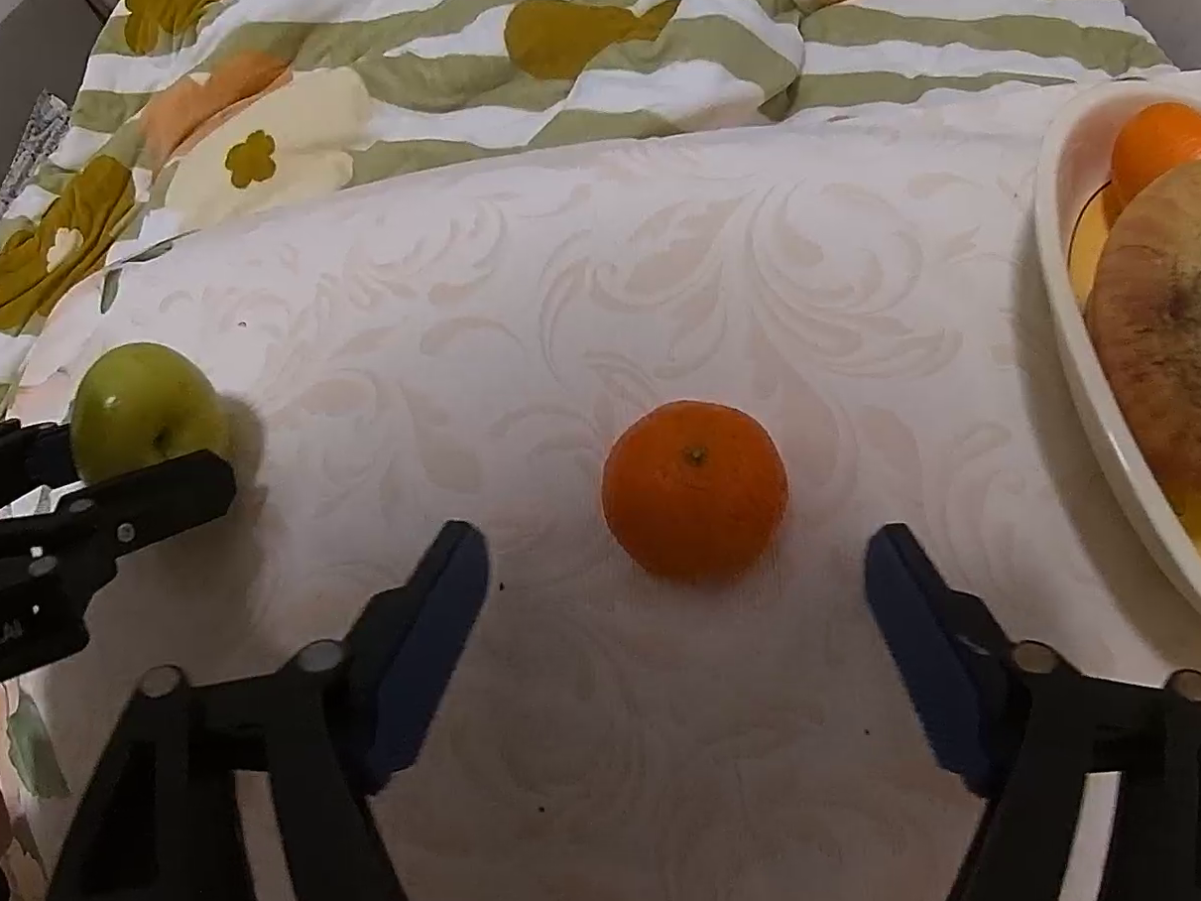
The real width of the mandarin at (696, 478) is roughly 35 mm.
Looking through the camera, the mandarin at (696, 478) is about 106 mm away.
